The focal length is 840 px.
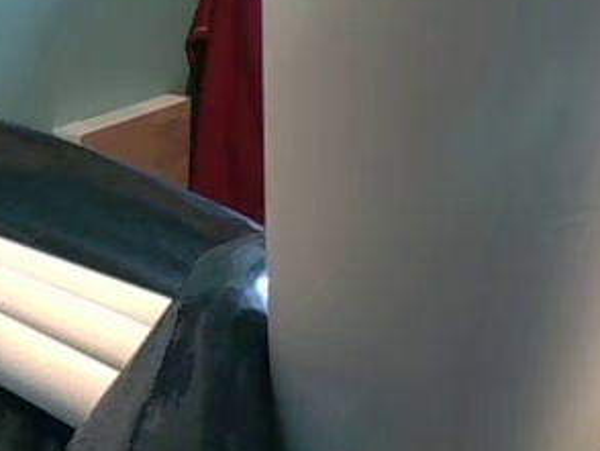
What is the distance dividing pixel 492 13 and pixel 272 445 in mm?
41

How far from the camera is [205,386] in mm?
66

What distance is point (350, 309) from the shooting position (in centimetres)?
6.1

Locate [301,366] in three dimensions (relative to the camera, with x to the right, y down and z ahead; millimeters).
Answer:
(0, 11, 67)

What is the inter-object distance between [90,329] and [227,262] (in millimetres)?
408

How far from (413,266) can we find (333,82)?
0.046 ft

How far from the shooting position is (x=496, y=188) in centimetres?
5.5

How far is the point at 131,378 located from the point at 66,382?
0.379 meters

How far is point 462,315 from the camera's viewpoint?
5.8 cm

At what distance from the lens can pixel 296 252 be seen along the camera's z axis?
63 millimetres

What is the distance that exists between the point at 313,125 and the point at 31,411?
0.414 metres

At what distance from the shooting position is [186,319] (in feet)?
0.242

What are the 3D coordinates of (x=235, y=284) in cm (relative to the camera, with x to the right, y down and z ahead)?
(-0.6, 0.6, 7.8)

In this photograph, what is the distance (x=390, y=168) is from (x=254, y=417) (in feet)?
0.080

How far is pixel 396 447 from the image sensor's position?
6.5 centimetres

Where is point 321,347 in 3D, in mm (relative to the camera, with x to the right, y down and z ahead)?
(2, 10, 65)

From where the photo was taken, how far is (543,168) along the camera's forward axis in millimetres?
55

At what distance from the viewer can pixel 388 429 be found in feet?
0.210
